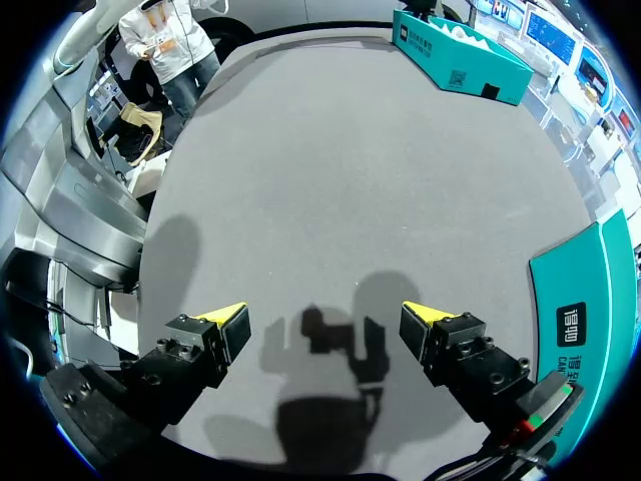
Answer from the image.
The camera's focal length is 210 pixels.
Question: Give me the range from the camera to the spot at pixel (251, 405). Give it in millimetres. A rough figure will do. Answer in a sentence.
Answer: Relative to the camera, the spot at pixel (251, 405) sits at a depth of 175 millimetres.

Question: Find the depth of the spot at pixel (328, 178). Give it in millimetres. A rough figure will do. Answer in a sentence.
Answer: The camera sees the spot at pixel (328, 178) at a depth of 279 millimetres.

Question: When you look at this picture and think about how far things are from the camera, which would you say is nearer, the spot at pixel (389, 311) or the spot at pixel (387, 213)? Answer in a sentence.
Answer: Comparing the spot at pixel (389, 311) with the spot at pixel (387, 213), the nearer to the camera is the spot at pixel (389, 311).

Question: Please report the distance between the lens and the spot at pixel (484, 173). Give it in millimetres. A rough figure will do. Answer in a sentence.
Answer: The distance from the camera to the spot at pixel (484, 173) is 260 millimetres.

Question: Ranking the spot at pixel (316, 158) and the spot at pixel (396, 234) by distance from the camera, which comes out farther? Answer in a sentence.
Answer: From the camera's viewpoint, the farther of the spot at pixel (316, 158) and the spot at pixel (396, 234) is the spot at pixel (316, 158).

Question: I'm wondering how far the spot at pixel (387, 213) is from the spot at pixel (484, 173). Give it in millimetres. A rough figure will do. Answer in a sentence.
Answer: The distance from the spot at pixel (484, 173) to the spot at pixel (387, 213) is 192 millimetres.

